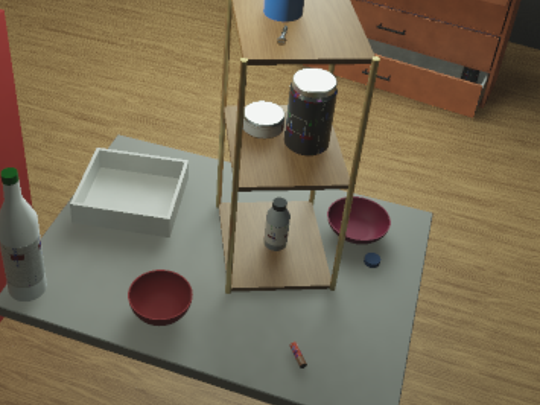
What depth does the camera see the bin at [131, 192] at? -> It's roughly 5.8 ft from the lens.
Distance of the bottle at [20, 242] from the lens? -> The camera is 4.6 ft from the bottle at [20, 242].
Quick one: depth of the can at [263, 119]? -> Its depth is about 4.9 ft.
